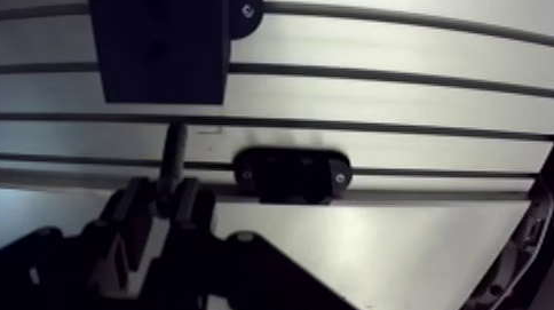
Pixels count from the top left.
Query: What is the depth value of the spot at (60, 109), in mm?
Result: Roughly 340mm
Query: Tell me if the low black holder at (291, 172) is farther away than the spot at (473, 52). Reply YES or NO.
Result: YES
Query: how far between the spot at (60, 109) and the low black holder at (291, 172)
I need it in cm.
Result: Roughly 20.6cm
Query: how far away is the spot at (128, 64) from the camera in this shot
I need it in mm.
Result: Roughly 240mm
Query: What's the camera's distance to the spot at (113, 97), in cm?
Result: Roughly 25.4cm
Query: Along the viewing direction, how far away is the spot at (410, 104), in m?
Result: Roughly 0.347m
